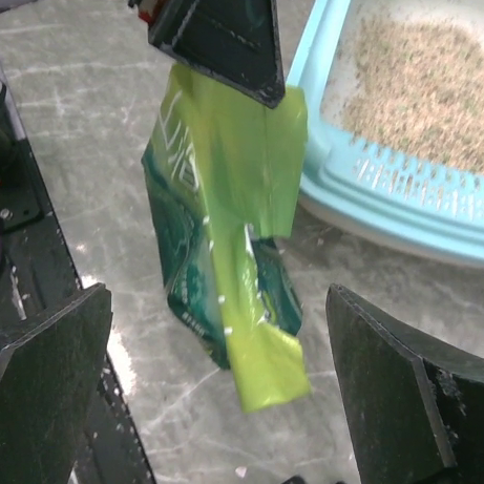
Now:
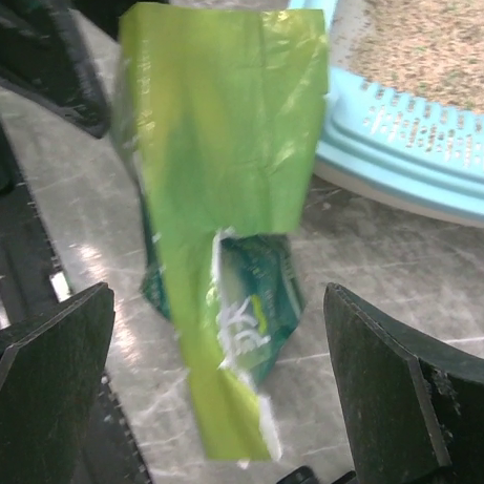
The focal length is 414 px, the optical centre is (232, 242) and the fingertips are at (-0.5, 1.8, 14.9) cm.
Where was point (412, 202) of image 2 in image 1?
[393, 239]
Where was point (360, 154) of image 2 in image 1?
[348, 198]
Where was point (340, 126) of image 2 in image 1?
[332, 173]
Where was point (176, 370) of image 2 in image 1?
[183, 384]
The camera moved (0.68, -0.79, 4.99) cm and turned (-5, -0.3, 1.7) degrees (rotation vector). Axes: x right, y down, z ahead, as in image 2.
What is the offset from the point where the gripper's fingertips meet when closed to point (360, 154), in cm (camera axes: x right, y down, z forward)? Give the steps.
Match in image 1: (348, 198)
Lens distortion: small
Corrected for the turn = (348, 198) rotated by (5, 0.3, -1.7) degrees = (350, 157)
Shift in x = 350 - 360 = -10 px
Pixels from centre = 350 - 232 = 118 px
Depth = (focal length × move right - pixels from centre × move ahead) / shift = (414 × 0.68 - 118 × 4.99) / (-10) = (281.52 - 588.82) / (-10) = -307.3 / (-10) = 30.7 cm
Right of the camera = (x - centre x) × depth / focal length = (360 - 232) × 30.7 / 414 = 9.5 cm
Down from the camera = (y - centre y) × depth / focal length = (154 - 242) × 30.7 / 414 = -6.5 cm
From the fingertips = (right, down, depth) - fingertips = (9.5, -6.5, 30.7) - (-0.5, 1.8, 14.9) = (10.0, -8.3, 15.8) cm
Between the fingers? no
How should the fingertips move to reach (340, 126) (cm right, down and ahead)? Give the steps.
Match in image 1: (332, 173)
Lens distortion: small
Corrected for the turn = (332, 173) rotated by (5, 0.3, -1.7) degrees = (334, 132)
Shift in x = 334 - 340 = -6 px, too small to triangulate
Depth by eye ≈ 31.0 cm
Right of the camera = (x - centre x) × depth / focal length = (340 - 232) × 31.0 / 414 = 8.1 cm
Down from the camera = (y - centre y) × depth / focal length = (126 - 242) × 31.0 / 414 = -8.7 cm
From the fingertips = (right, down, depth) - fingertips = (8.1, -8.7, 31.0) - (-0.5, 1.8, 14.9) = (8.6, -10.5, 16.1) cm
Between the fingers? no
